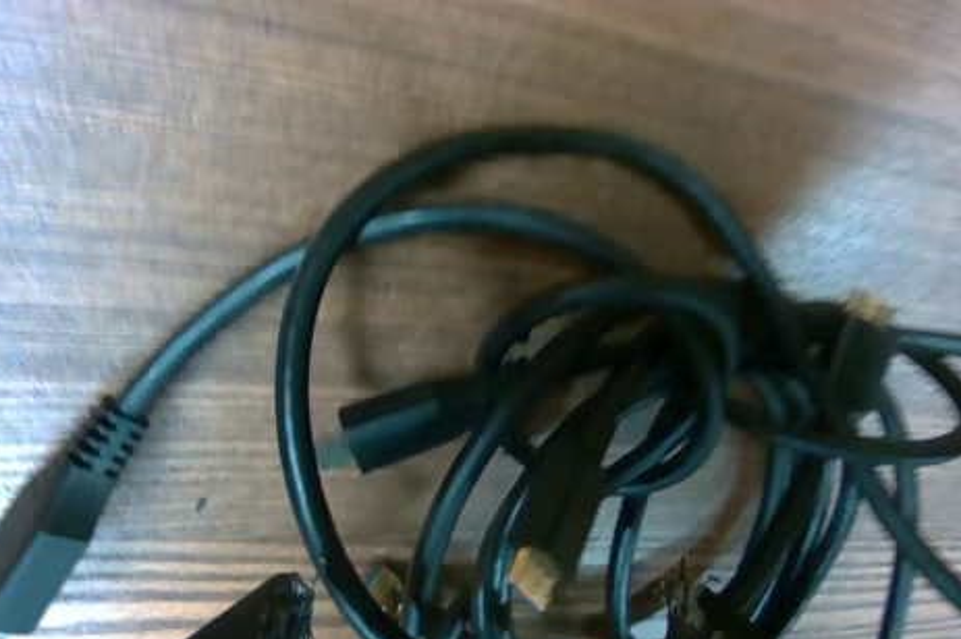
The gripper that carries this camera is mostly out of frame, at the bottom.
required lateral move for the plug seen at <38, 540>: Left.
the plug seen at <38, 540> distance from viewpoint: 11.8 cm.
